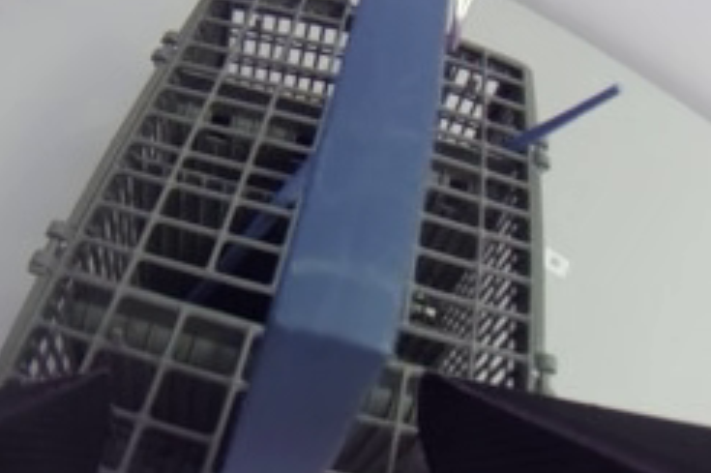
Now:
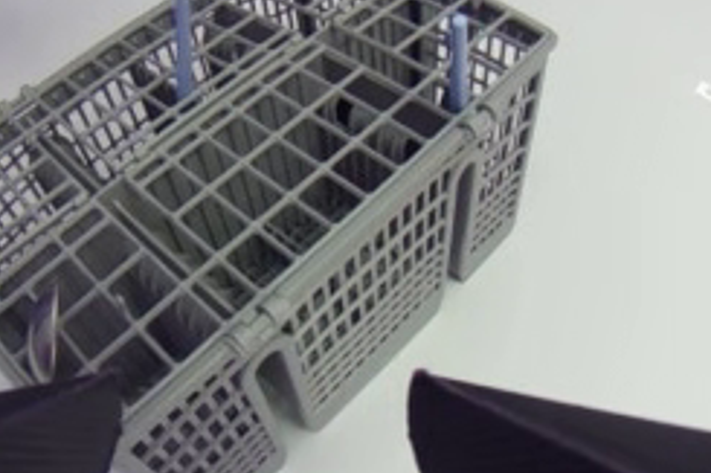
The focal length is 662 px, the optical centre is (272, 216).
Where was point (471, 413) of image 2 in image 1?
on the gripper
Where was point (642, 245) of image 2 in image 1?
out of view
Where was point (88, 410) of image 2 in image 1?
on the gripper
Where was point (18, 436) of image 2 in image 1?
on the gripper
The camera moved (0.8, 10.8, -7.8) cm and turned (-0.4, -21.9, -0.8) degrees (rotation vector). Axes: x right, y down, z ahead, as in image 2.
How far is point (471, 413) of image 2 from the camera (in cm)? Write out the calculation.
In image 1: it moves with the camera, so can't triangulate
Depth by eye ~ 9.1 cm
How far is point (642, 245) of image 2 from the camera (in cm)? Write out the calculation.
In image 1: out of view, so can't triangulate
Depth by eye ~ 29.9 cm
